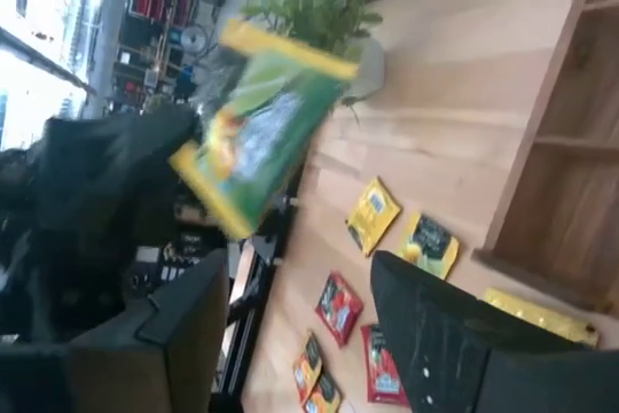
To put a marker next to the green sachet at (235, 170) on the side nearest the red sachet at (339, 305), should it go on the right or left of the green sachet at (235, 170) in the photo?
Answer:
right
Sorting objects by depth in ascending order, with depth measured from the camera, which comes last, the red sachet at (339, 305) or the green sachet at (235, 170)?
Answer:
the red sachet
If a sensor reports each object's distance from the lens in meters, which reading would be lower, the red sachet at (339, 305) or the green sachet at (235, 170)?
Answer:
the green sachet
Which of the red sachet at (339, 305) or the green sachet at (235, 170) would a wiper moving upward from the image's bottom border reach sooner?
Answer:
the red sachet
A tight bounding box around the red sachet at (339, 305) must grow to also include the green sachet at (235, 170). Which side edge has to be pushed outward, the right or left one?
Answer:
left
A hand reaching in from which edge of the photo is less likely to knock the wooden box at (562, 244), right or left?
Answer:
left
